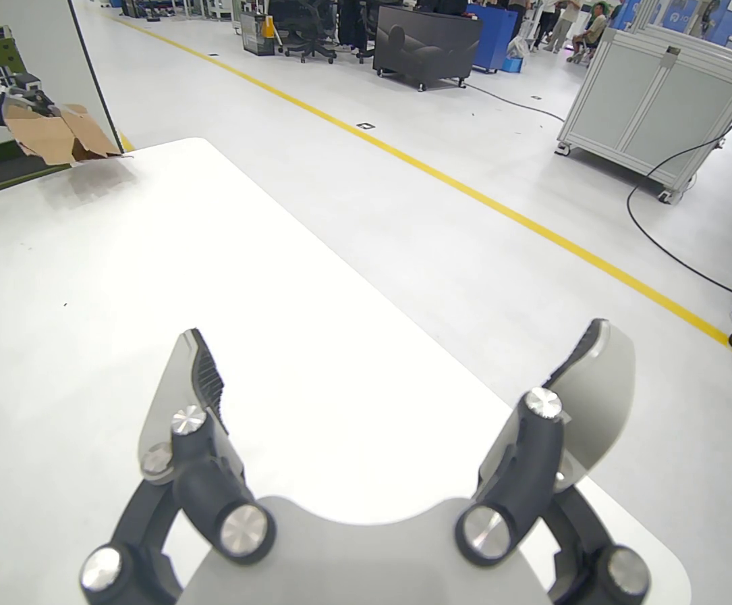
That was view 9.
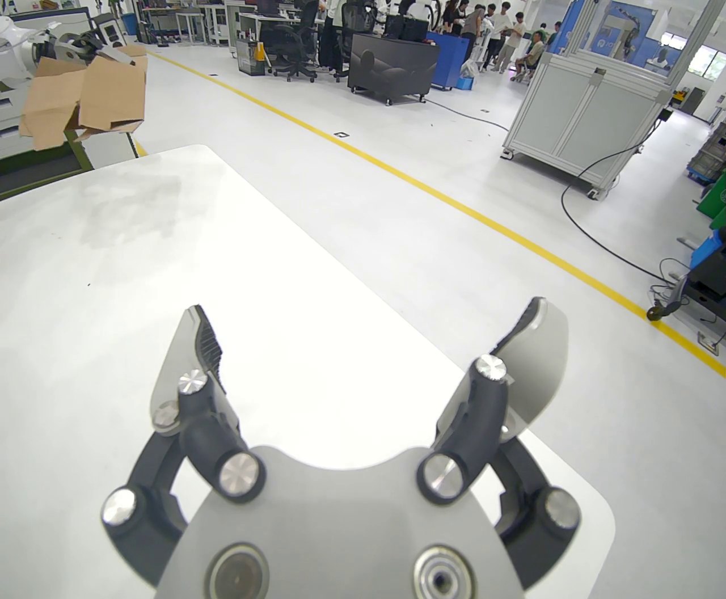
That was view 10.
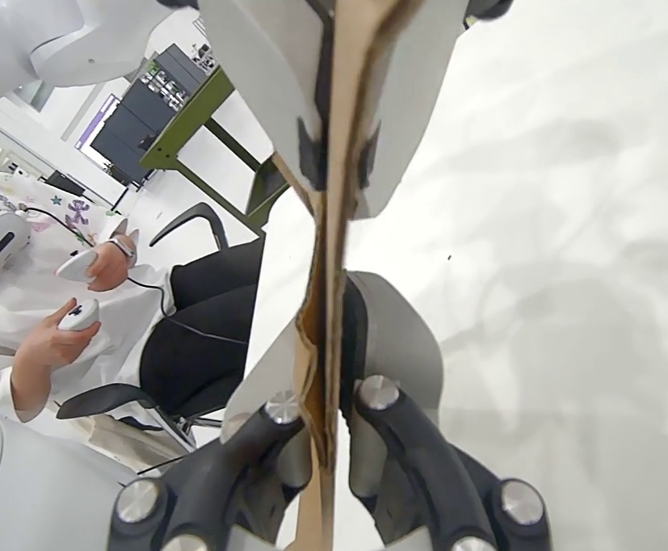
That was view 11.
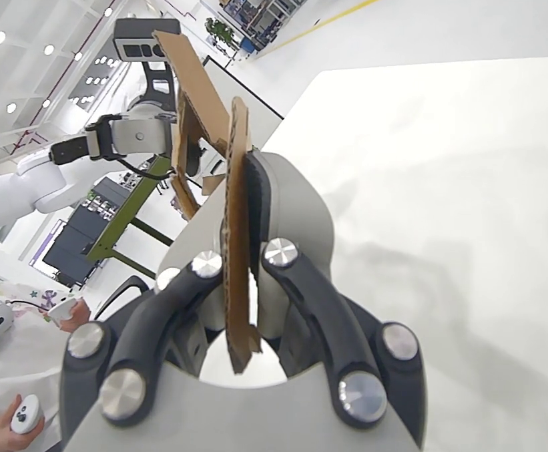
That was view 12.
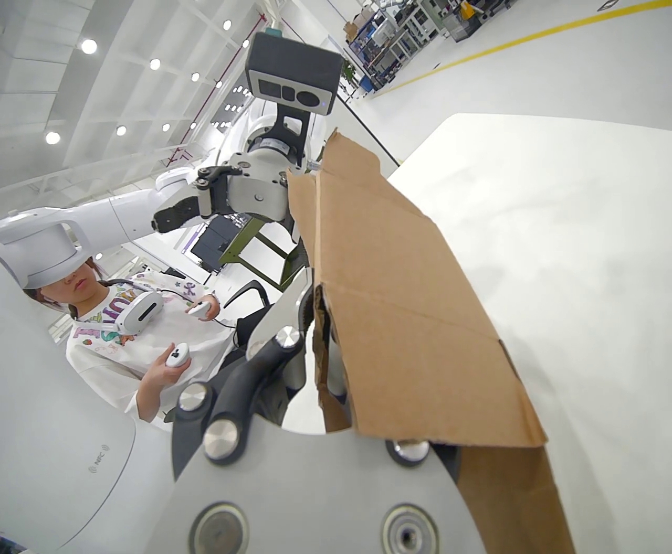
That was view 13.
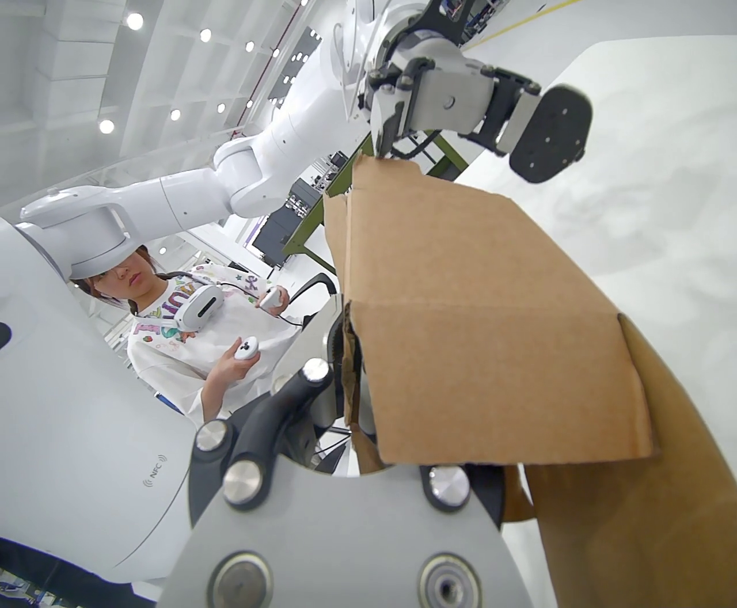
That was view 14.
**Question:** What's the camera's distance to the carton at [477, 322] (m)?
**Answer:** 0.08 m

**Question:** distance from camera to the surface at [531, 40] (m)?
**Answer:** 1.80 m

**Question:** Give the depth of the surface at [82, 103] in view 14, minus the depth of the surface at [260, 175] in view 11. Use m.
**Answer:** 2.16 m

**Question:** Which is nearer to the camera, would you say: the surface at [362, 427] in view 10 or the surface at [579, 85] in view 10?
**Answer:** the surface at [362, 427] in view 10

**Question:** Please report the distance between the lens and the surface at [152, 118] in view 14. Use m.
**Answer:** 4.46 m

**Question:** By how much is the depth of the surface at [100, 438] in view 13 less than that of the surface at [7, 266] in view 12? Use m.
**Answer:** 4.09 m

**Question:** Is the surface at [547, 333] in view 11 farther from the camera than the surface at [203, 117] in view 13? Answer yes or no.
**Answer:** no

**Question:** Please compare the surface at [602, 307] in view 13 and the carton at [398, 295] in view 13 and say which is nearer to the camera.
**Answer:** the carton at [398, 295] in view 13

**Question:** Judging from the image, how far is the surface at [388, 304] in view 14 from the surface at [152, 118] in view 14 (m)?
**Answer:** 6.41 m

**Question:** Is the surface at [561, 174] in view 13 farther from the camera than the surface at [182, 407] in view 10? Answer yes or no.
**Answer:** yes

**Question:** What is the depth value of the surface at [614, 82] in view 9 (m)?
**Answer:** 2.00 m

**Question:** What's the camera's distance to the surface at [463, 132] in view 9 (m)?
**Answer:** 2.53 m

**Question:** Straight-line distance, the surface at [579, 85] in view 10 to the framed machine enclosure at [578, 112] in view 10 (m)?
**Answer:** 0.19 m

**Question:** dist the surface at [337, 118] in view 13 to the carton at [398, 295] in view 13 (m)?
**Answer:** 1.47 m

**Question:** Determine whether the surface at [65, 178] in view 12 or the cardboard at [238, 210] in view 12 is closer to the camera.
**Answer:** the cardboard at [238, 210] in view 12

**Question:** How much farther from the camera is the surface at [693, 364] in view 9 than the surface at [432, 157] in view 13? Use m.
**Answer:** 0.68 m

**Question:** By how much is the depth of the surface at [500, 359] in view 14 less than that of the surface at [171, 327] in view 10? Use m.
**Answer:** 0.27 m

